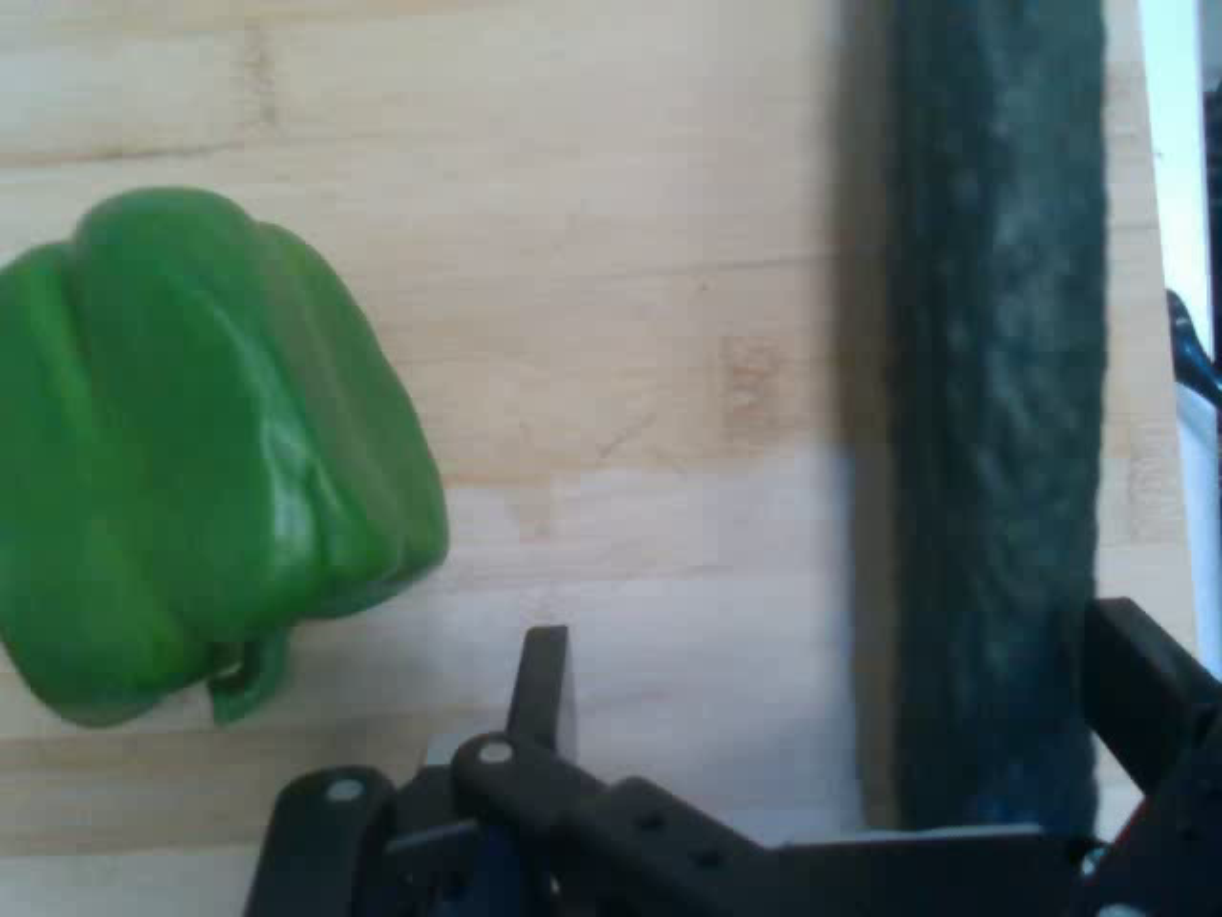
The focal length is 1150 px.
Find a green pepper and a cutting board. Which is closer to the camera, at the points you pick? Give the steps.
Green pepper: pixel (218, 472), depth ≈ 17.9 cm
Cutting board: pixel (600, 214), depth ≈ 24.1 cm
Comparison: 17.9 < 24.1
Closer: green pepper
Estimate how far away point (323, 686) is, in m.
0.24
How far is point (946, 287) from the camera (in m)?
0.20
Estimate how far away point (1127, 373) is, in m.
0.24
